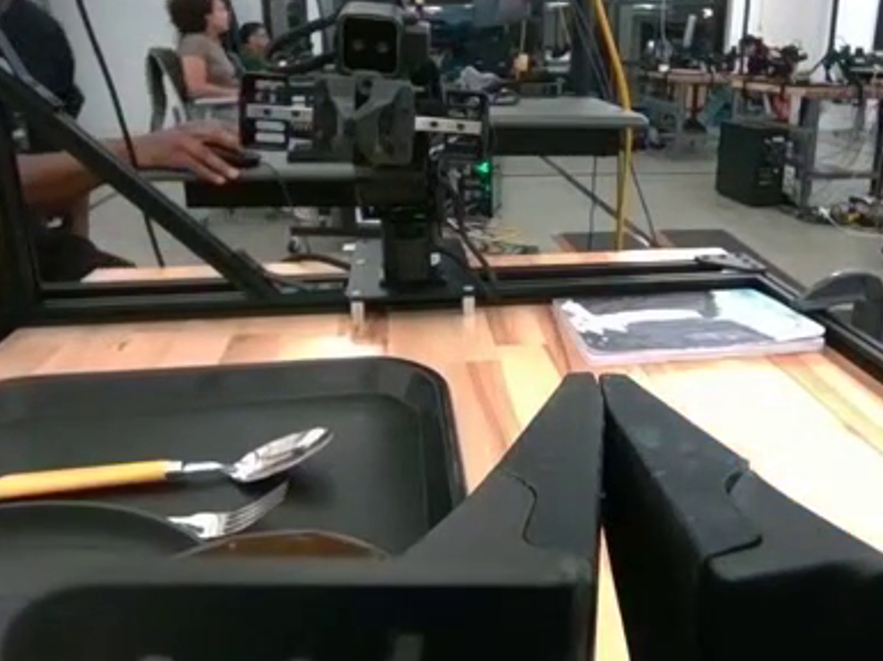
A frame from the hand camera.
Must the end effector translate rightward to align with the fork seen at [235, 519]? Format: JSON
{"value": false}
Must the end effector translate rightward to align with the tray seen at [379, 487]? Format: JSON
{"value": false}
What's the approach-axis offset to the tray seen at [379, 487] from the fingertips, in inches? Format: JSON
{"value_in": 10.9}
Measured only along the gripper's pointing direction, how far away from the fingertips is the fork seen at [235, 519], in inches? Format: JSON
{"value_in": 9.5}
